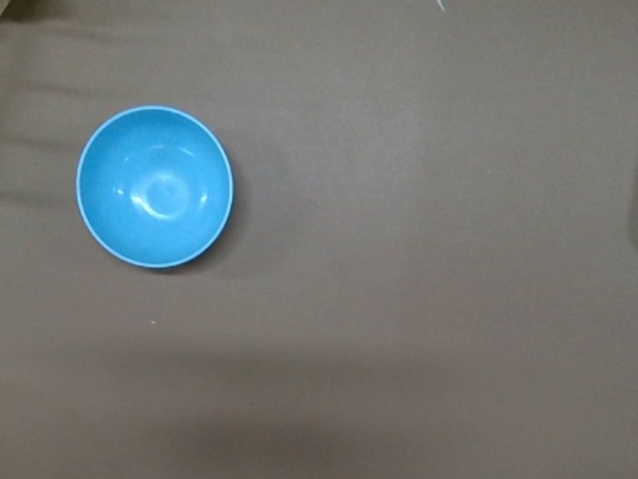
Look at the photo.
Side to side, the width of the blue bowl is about 5.4 inches.
